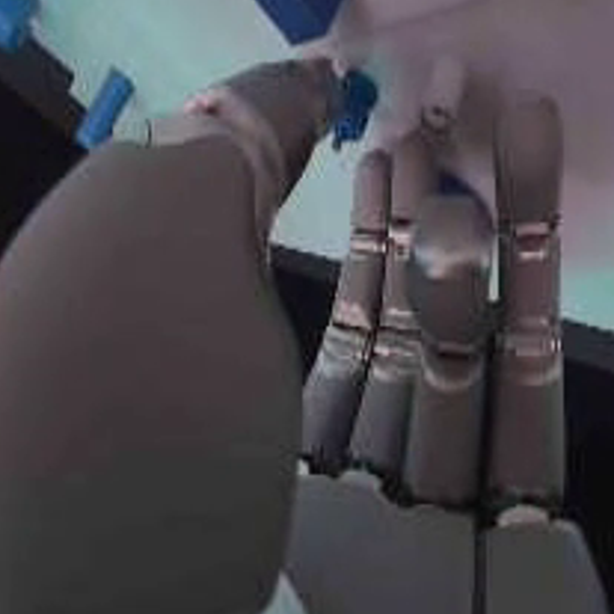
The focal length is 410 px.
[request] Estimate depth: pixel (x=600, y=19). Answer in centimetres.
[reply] roughly 6.0 centimetres
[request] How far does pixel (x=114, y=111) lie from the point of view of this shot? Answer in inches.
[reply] roughly 7.2 inches
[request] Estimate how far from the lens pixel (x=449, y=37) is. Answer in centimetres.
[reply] roughly 8.4 centimetres
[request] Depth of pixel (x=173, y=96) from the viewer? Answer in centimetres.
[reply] roughly 19.1 centimetres
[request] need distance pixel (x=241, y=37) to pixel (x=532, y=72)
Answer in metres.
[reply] roughly 0.091 metres
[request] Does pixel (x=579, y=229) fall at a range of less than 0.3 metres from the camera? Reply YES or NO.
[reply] YES
